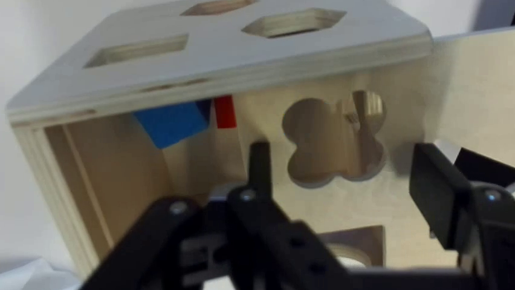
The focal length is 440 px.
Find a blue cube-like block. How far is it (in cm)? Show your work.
Position in the image: (171, 122)
Edges: (146, 130), (209, 118)
Size in the image = sqrt((209 - 146)^2 + (130 - 118)^2) = 64 px
True size: about 3.2 cm
Distance = focal length * true size / size in the image = 440 * 3.2 / 64 = 22.0 cm
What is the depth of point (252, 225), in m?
0.106
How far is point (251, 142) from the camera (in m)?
0.163
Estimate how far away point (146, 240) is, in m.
0.103
